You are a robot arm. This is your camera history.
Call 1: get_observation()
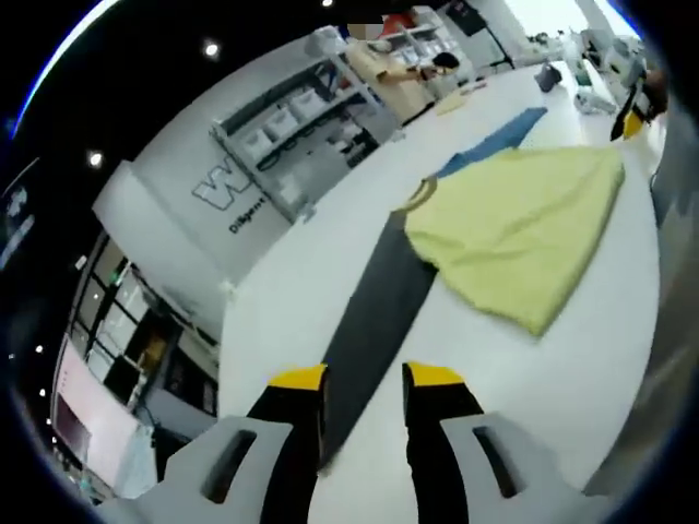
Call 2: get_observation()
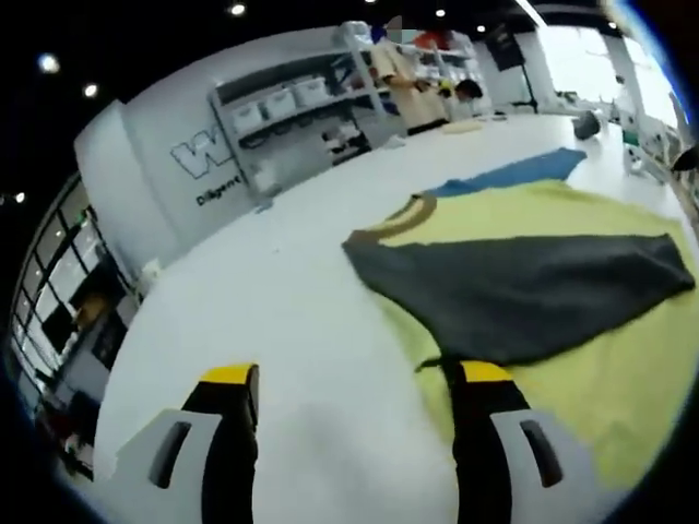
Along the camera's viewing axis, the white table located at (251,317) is 0.24 meters out.
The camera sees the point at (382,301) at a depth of 0.18 meters.
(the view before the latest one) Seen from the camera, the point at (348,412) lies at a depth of 0.22 meters.
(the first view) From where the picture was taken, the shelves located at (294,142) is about 2.51 meters away.
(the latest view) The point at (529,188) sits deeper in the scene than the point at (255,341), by 0.04 meters.
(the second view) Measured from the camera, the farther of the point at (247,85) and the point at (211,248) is the point at (247,85).
